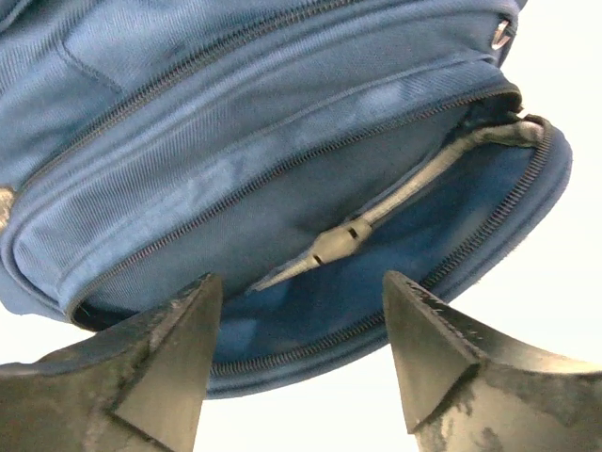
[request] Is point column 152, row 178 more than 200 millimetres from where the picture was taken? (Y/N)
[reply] N
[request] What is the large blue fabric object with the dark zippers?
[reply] It appears to be a blue fabric bag with zippered compartments.
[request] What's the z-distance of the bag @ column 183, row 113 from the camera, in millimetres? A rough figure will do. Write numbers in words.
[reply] one hundred forty millimetres
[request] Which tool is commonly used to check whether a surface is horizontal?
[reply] A spirit level
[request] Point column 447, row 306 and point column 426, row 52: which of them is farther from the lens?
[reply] point column 426, row 52
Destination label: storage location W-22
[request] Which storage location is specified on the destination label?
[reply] The specified storage location is W-22.
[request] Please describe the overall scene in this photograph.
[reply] A blue fabric item with an open zippered compartment rests on a bright white surface. A pale, slender object lies within the opening, and two dark, worn gripper fingers extend into view from the bottom edge.
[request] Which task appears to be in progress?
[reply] Placing or retrieving an item in an open pocket
